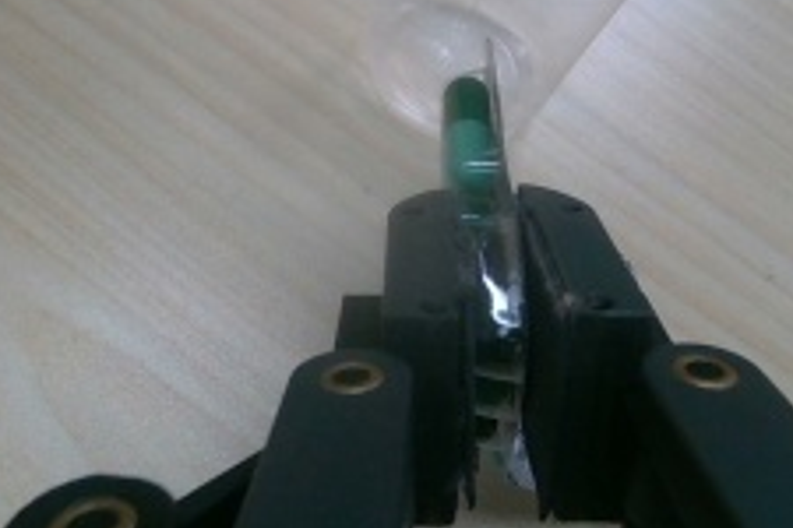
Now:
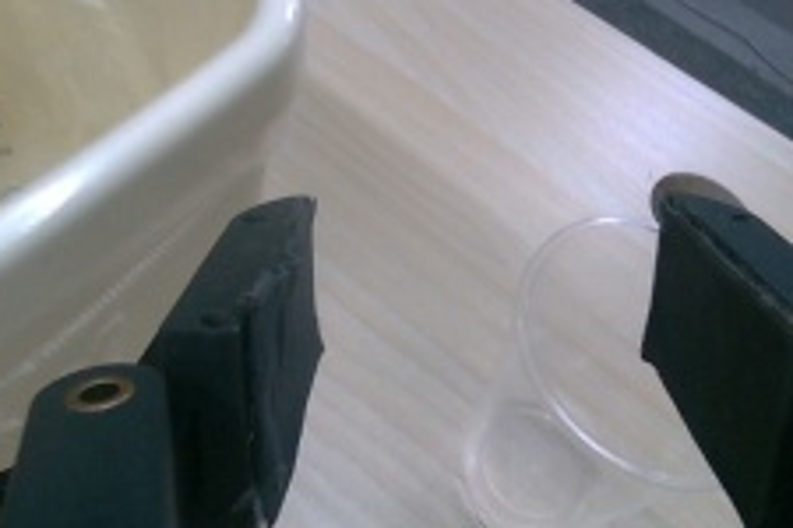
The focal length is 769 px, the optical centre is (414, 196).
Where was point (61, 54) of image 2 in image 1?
out of view
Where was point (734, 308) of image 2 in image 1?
on the gripper
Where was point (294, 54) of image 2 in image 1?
out of view
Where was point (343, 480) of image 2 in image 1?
[204, 57]
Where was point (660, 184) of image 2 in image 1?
out of view
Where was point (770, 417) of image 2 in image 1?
on the gripper
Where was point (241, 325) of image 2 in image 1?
on the gripper
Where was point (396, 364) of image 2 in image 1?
out of view
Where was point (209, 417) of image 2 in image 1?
on the gripper
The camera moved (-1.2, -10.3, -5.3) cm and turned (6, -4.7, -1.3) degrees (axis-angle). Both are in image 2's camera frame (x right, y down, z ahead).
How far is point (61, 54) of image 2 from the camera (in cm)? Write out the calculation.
Same point in image 1: out of view, so can't triangulate
Depth by eye ≈ 22.4 cm
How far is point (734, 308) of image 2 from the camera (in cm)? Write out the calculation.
Same point in image 1: it moves with the camera, so can't triangulate
Depth by eye ≈ 8.1 cm
